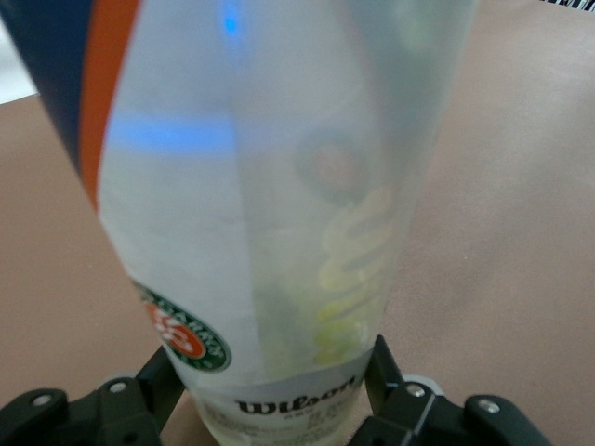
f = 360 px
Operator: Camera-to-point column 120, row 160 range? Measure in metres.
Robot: 0.060 m
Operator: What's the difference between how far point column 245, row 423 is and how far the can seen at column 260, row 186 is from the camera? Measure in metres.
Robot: 0.055 m
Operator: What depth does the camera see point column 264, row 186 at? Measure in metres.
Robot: 0.062 m
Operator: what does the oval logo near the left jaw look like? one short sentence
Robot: It is a dark green oval with an orange center and white markings.
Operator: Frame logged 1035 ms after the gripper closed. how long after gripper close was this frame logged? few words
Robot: 1035 ms after closing
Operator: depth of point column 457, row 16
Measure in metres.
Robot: 0.062 m
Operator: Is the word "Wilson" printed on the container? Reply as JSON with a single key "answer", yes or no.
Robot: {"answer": "yes"}
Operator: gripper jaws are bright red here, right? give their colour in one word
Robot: Black
